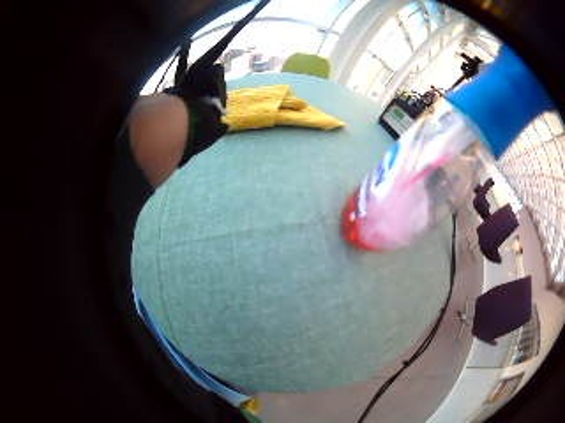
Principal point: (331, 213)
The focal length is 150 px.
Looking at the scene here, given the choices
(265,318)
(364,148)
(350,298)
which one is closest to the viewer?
(265,318)

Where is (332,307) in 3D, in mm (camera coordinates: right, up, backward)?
(2, -97, -128)

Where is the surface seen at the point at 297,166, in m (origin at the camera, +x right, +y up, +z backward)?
(-0.045, 0.063, -0.185)

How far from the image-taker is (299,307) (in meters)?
0.12

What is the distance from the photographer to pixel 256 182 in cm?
15.2

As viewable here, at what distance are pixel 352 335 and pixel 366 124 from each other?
0.43 m

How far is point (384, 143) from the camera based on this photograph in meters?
0.32

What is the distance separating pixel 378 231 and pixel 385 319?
0.391 feet

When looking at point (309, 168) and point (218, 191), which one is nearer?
point (218, 191)

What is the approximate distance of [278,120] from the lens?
0.19 meters

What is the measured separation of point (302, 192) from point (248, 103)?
190 millimetres

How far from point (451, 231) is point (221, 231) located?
17.81 inches

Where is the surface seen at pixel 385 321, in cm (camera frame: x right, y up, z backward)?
(6.7, -13.3, -13.6)

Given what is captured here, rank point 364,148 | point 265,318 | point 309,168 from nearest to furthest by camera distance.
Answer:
point 265,318 < point 309,168 < point 364,148

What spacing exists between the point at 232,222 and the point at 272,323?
10.5 centimetres

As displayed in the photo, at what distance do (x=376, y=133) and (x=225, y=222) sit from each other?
0.38 metres

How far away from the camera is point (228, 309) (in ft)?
0.29

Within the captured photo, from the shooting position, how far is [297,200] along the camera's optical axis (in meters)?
0.16

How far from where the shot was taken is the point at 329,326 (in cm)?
11.7

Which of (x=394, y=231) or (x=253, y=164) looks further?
(x=253, y=164)

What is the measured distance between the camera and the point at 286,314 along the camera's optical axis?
110 mm

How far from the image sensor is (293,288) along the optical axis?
0.12 m
